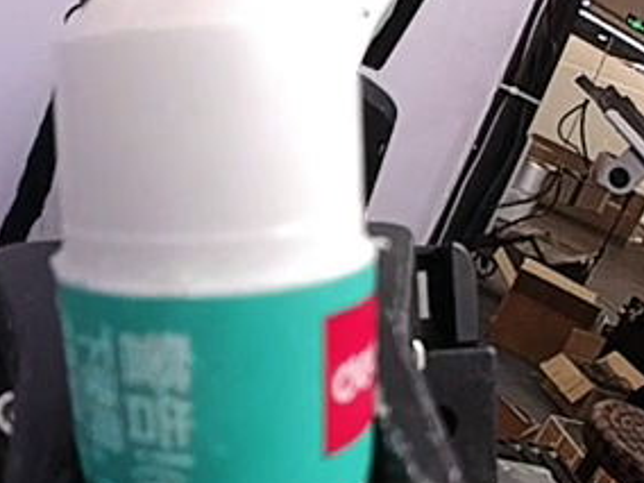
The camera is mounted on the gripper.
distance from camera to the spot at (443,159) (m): 0.683
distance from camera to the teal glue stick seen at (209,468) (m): 0.049
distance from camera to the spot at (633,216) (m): 4.464
